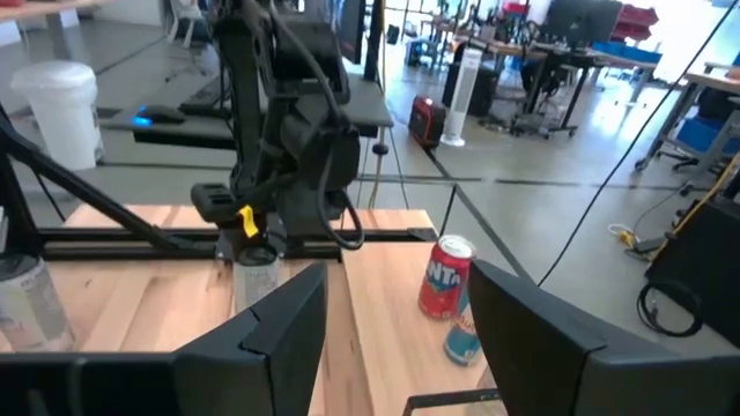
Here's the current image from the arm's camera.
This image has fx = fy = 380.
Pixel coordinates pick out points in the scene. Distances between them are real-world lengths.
distance between the spot at pixel (117, 237) and the spot at pixel (627, 130): 587 cm.
distance camera to the spot at pixel (666, 136): 369 cm.
closer to viewer the spot at pixel (627, 130) vs the spot at pixel (117, 237): The spot at pixel (117, 237).
the spot at pixel (605, 120) distance to camera: 515 cm.
